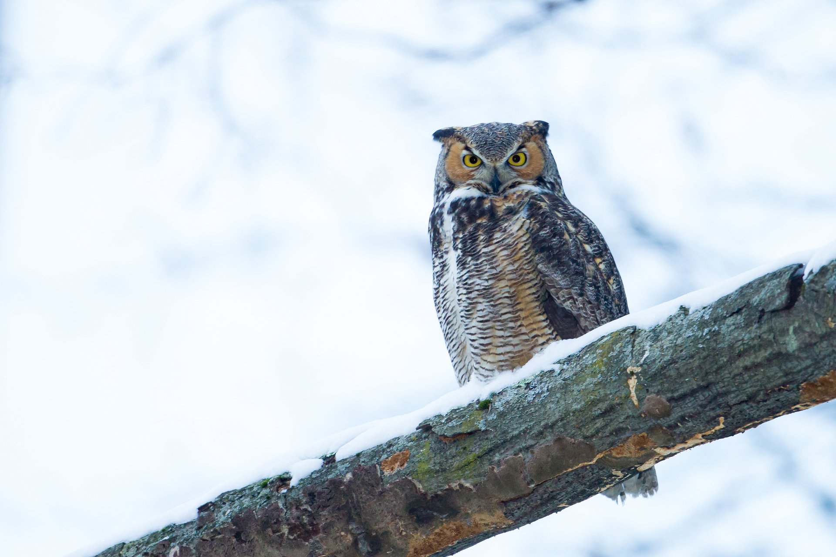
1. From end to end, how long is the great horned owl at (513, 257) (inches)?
About 19.7 in.
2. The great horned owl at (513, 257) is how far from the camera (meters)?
About 1.472 m.
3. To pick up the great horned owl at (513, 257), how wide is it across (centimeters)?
About 22.0 cm.
